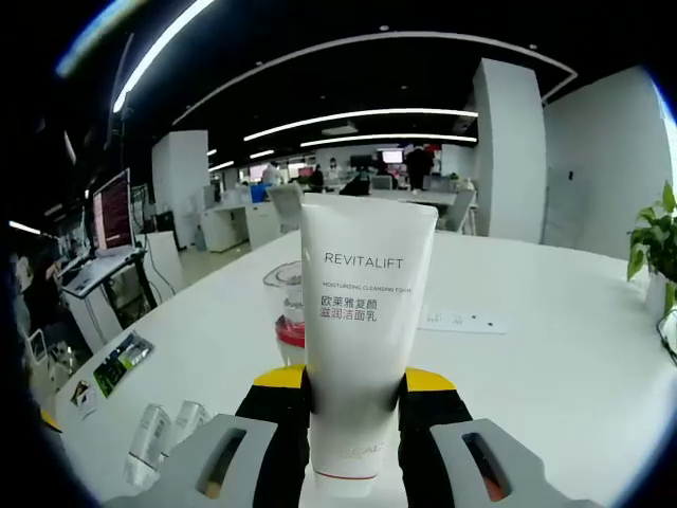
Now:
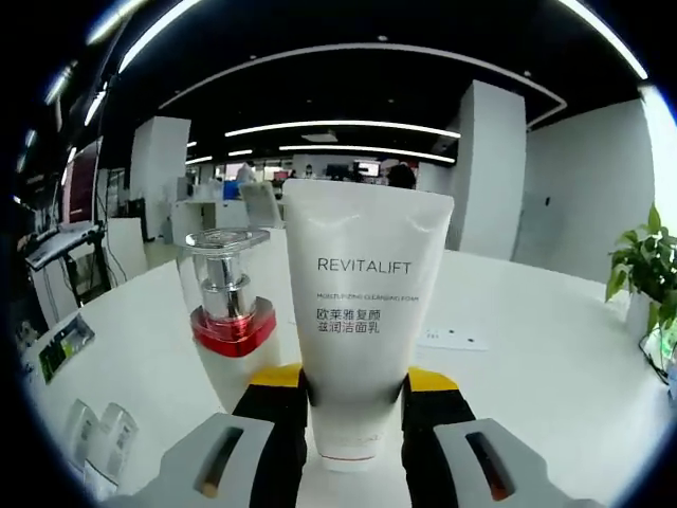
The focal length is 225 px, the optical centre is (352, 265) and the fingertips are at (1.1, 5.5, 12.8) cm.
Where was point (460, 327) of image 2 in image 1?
[482, 312]
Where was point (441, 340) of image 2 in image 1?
[463, 325]
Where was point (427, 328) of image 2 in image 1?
[450, 314]
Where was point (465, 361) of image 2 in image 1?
[484, 345]
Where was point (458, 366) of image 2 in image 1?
[476, 351]
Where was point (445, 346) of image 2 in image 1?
[467, 331]
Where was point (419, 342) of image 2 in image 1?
[440, 328]
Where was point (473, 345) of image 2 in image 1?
[492, 329]
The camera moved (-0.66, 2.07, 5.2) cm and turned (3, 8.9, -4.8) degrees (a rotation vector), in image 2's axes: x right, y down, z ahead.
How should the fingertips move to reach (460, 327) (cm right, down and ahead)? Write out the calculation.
In image 1: (482, 312)
Lens distortion: too large to triangulate
Estimated depth ≈ 32.3 cm
Right of the camera ≈ 17.4 cm
Down from the camera ≈ 10.0 cm
From the fingertips = (right, down, depth) − fingertips = (17.4, 10.0, 32.3) − (1.1, 5.5, 12.8) = (16.3, 4.5, 19.5) cm
Between the fingers? no
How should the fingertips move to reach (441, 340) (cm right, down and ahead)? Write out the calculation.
In image 1: (463, 325)
Lens distortion: too large to triangulate
Estimated depth ≈ 29.1 cm
Right of the camera ≈ 12.7 cm
Down from the camera ≈ 10.7 cm
From the fingertips = (right, down, depth) − fingertips = (12.7, 10.7, 29.1) − (1.1, 5.5, 12.8) = (11.6, 5.2, 16.3) cm
Between the fingers? no
